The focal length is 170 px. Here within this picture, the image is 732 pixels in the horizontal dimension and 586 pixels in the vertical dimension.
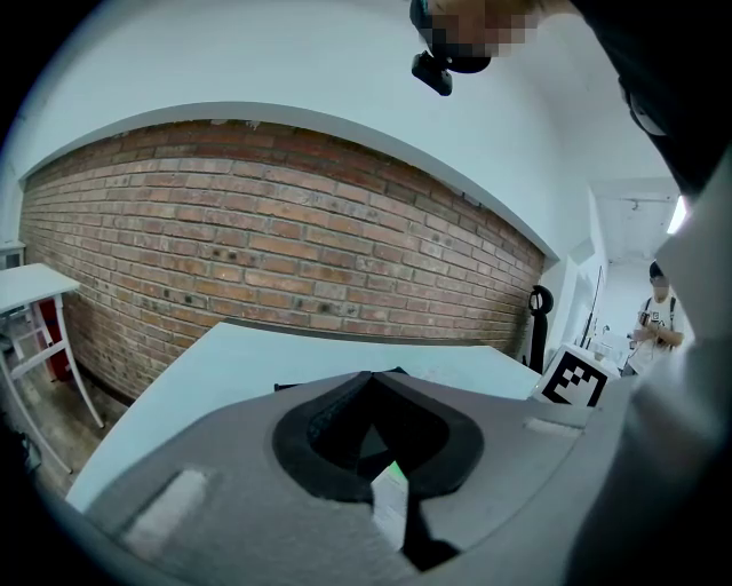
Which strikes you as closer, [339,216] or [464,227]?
[339,216]

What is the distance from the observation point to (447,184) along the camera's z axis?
630 millimetres

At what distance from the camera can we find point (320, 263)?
55.8 centimetres

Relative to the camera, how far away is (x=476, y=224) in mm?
716

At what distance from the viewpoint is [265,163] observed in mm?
441

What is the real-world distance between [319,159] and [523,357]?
5.042 feet

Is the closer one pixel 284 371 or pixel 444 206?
pixel 284 371

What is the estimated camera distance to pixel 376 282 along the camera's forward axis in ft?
2.057

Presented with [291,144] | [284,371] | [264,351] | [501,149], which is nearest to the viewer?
[284,371]

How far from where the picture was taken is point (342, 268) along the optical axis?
583mm

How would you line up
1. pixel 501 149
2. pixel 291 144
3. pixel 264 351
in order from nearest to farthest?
1. pixel 264 351
2. pixel 291 144
3. pixel 501 149

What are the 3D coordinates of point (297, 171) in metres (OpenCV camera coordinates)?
(-0.228, -0.385, 0.477)

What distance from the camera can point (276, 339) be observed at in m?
0.464

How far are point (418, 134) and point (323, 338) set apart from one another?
730mm

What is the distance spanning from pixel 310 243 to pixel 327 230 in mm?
70

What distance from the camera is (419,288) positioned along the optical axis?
26.96 inches

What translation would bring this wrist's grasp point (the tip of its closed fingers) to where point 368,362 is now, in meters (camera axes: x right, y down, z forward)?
(-0.005, 0.154, 0.357)

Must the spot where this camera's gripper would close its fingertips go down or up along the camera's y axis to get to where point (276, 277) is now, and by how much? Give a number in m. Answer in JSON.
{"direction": "up", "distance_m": 0.091}

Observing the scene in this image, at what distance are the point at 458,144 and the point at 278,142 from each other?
2.046 feet

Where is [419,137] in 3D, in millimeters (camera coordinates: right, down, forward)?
(162, -478, 430)

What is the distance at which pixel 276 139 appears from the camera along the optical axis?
429mm

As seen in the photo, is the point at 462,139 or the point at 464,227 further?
the point at 464,227

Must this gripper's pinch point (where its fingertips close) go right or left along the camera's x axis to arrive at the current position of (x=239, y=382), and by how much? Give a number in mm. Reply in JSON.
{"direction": "left", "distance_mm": 258}

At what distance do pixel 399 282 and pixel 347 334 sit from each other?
281mm

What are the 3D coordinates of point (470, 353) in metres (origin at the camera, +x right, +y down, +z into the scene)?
(0.443, 0.277, 0.657)

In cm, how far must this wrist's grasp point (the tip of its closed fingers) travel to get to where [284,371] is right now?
33.3

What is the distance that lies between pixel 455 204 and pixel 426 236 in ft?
0.728
